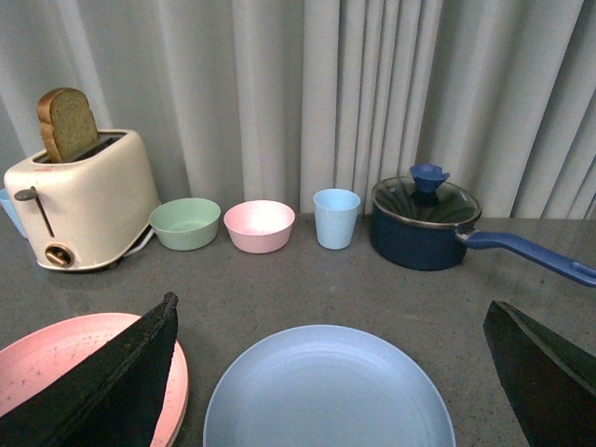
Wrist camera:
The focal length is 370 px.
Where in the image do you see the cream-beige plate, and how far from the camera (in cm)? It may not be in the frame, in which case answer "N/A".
N/A
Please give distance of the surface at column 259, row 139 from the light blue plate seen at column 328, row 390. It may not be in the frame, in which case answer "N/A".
about 41.6 cm
